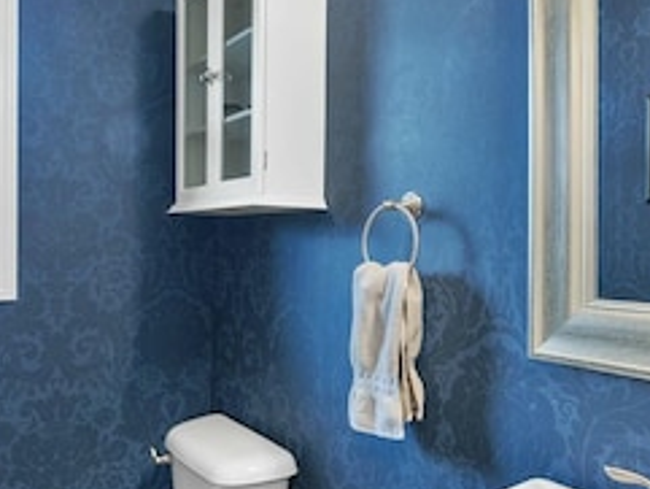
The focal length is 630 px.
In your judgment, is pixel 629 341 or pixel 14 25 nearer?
pixel 629 341

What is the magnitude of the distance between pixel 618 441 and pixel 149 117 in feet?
4.97

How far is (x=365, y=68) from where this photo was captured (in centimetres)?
132

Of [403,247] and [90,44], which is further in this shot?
[90,44]

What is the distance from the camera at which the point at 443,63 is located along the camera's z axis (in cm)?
113

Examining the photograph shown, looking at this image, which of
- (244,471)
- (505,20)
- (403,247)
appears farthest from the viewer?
(244,471)

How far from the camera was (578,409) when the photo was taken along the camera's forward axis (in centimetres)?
90

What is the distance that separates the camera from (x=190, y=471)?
1.62 metres

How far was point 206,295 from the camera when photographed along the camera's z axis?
77.8 inches

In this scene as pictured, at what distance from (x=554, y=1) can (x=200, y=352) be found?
4.75 feet

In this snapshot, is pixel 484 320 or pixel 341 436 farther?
pixel 341 436

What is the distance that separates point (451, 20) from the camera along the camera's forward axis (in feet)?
3.64

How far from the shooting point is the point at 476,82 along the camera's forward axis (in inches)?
41.8

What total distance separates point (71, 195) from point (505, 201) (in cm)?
124

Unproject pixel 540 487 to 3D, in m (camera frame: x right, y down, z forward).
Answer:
(0.32, 0.36, 0.92)

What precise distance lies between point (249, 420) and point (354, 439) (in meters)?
0.50

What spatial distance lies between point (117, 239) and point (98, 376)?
1.27 feet

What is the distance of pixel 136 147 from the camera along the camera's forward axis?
185cm

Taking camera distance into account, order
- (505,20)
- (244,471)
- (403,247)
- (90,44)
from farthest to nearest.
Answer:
(90,44), (244,471), (403,247), (505,20)

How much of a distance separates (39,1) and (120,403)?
111cm

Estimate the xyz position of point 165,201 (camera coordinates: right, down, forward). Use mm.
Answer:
(-465, -128, 1899)

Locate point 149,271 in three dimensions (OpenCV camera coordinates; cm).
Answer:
(-50, 8, 187)

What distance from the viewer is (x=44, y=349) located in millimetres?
1717
